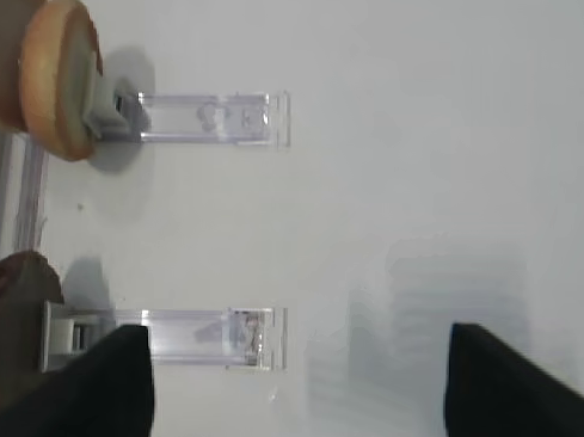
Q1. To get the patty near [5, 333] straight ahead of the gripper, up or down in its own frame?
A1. Down.

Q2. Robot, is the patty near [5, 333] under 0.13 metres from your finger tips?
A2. No.

